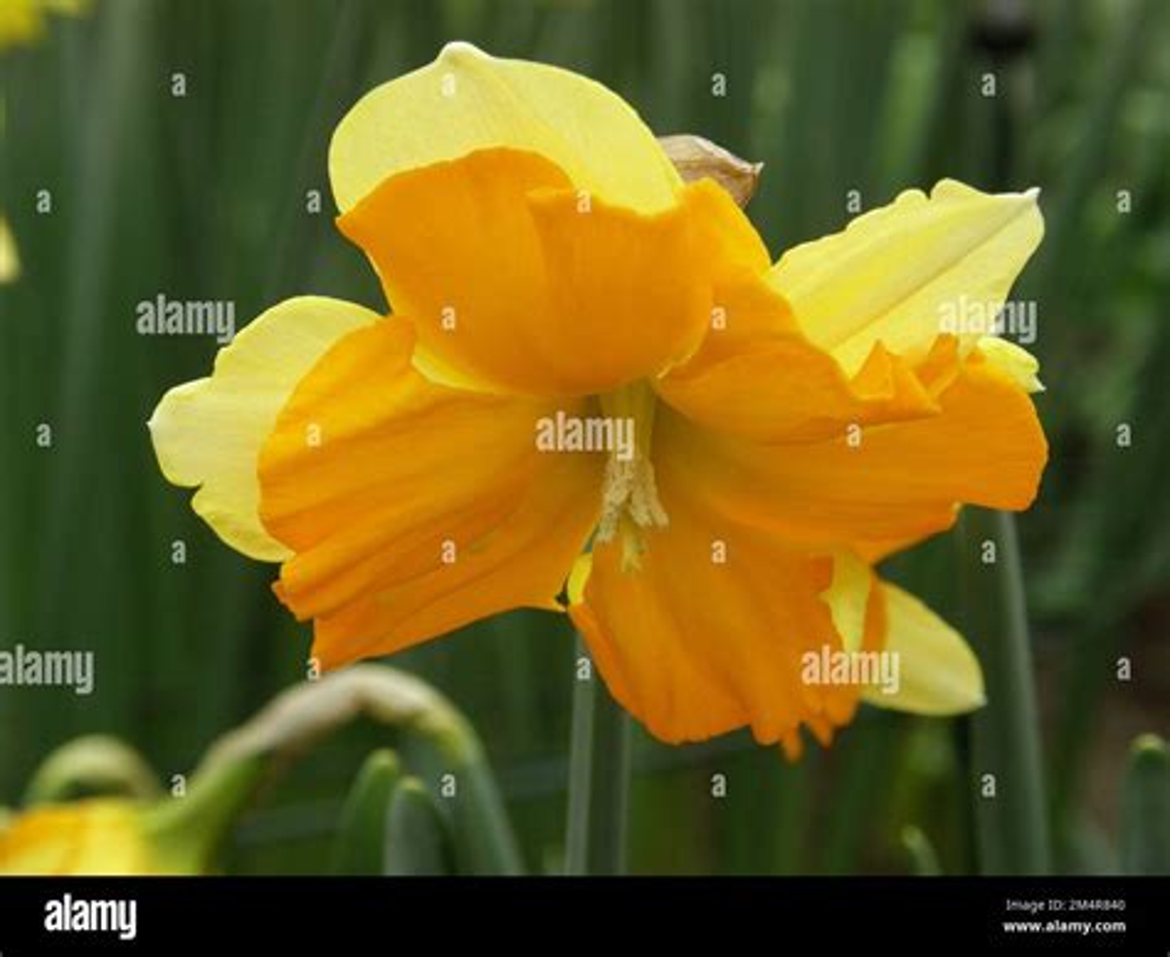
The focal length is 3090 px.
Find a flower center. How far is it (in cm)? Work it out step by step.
Pixel: (630, 477)
Edges: (628, 568), (633, 383)
Size in pixels = √((633 - 628)² + (568 - 383)²) = 185 px
Physical size ≈ 1.9 cm
Distance from the camera = focal length × physical size / size in pixels = 3090 × 1.9 / 185 = 31.7 cm
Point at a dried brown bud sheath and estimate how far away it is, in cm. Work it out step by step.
Pixel: (712, 164)
Edges: (660, 139), (754, 186)
Size in pixels = √((754 - 660)² + (186 - 139)²) = 105 px
Physical size ≈ 1.1 cm
Distance from the camera = focal length × physical size / size in pixels = 3090 × 1.1 / 105 = 32.4 cm
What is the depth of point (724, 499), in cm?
32.7
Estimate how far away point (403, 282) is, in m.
0.313
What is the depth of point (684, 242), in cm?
30.6
